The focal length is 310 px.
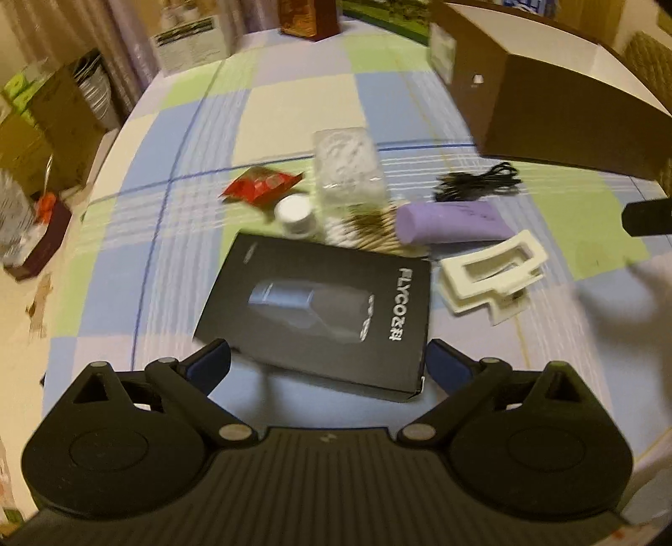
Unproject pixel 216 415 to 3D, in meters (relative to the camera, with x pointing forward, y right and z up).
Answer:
(0.067, -0.027, -0.036)

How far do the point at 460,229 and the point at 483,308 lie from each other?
59 mm

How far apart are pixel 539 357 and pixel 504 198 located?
0.15m

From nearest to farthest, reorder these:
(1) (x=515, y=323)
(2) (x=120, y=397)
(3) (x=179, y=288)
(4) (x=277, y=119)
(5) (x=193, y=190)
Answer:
(2) (x=120, y=397), (1) (x=515, y=323), (3) (x=179, y=288), (5) (x=193, y=190), (4) (x=277, y=119)

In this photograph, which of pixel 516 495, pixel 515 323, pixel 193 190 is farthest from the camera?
pixel 193 190

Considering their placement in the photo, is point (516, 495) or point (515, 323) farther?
point (515, 323)

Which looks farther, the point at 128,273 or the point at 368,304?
the point at 128,273

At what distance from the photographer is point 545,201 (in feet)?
0.82

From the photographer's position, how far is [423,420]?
0.213ft

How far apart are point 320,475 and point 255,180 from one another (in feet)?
0.76

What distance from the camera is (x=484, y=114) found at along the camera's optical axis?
0.25 m

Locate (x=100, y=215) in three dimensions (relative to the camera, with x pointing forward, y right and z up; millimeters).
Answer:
(289, -263, 59)

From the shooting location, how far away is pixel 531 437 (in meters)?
0.05

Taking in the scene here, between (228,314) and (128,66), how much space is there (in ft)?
5.17

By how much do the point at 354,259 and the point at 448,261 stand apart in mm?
66

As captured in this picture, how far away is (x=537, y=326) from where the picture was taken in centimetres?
19.2

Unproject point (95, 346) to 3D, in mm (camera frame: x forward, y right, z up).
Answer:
(210, -201, -69)

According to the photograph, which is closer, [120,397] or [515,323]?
[120,397]

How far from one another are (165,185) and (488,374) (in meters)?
0.33

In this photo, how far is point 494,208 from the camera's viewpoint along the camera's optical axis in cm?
24.7

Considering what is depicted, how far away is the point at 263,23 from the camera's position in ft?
3.47

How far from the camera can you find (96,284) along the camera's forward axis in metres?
0.24

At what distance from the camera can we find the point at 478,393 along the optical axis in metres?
0.07
